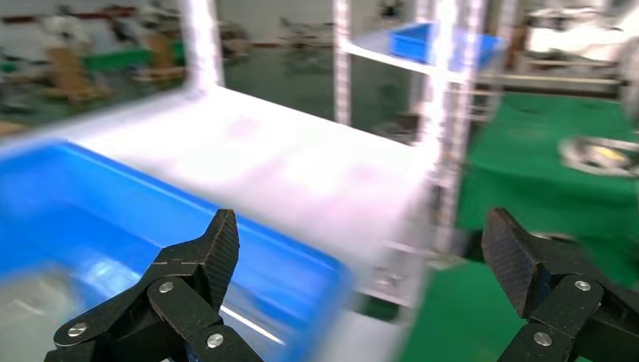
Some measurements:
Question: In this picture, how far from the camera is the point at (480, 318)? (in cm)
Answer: 64.8 centimeters

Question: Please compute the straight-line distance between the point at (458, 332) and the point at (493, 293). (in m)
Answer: 0.124 meters

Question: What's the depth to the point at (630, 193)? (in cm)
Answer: 109.1 centimeters

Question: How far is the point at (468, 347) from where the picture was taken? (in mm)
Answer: 599 millimeters

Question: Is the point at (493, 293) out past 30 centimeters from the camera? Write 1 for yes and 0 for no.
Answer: 1

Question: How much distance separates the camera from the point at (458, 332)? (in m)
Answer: 0.627 meters

